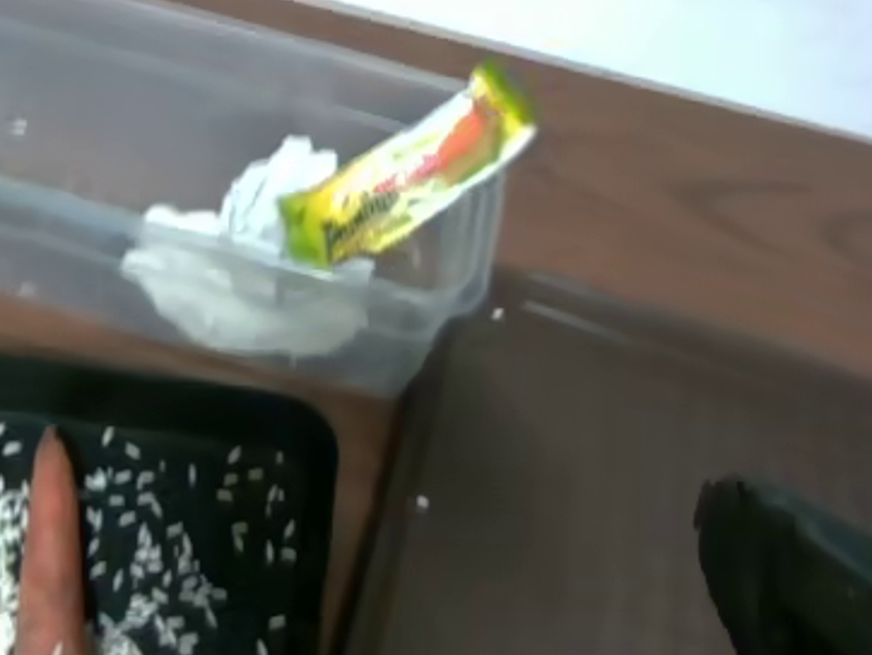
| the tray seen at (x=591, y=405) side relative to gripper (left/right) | right |
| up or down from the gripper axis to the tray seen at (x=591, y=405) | down |
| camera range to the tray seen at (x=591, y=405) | 39.1 cm |
